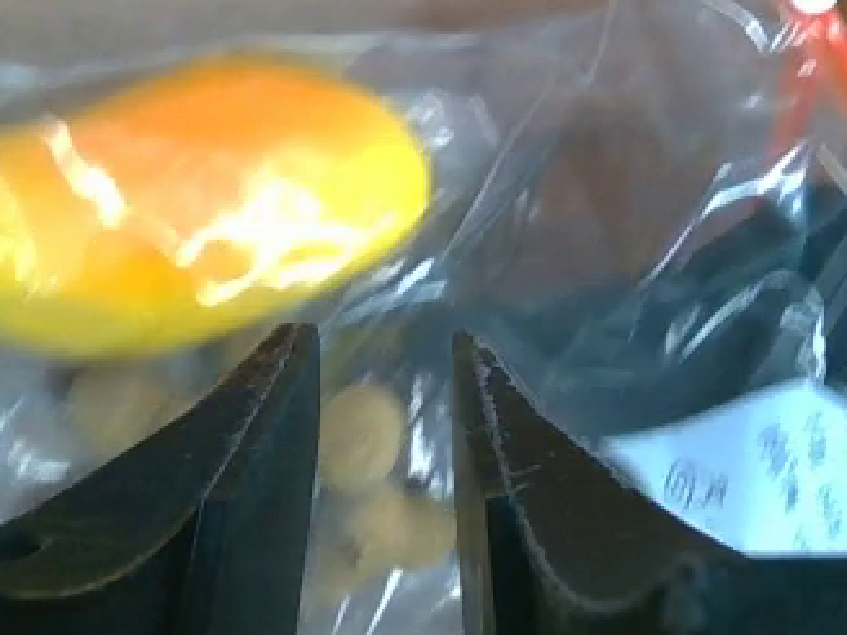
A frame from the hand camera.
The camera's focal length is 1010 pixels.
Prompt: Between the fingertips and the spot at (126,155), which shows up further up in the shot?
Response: the spot at (126,155)

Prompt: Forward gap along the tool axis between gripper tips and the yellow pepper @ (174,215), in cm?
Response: 4.9 centimetres

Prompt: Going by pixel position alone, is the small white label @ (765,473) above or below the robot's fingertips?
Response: below

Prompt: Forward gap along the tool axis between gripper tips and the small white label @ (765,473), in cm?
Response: 2.5 centimetres

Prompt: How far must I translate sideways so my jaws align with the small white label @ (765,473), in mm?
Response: right by 84 millimetres

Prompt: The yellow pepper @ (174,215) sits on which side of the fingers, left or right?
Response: left

